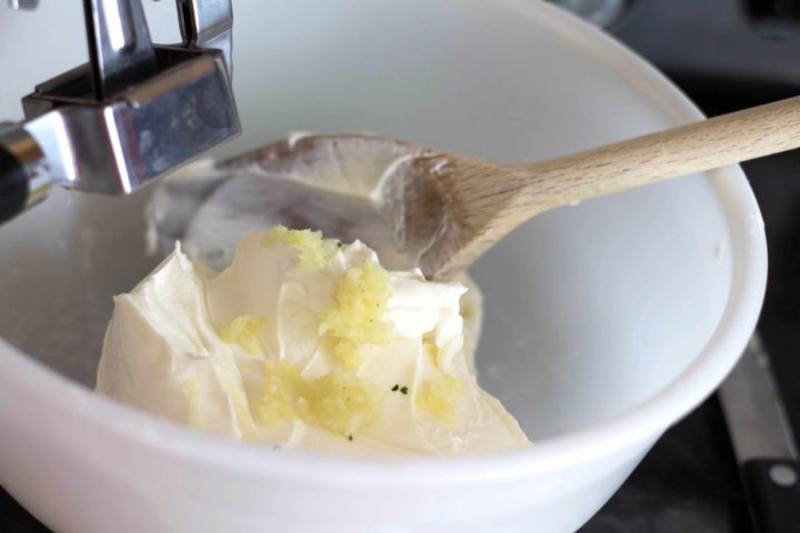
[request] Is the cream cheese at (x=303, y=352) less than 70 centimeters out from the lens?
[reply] yes
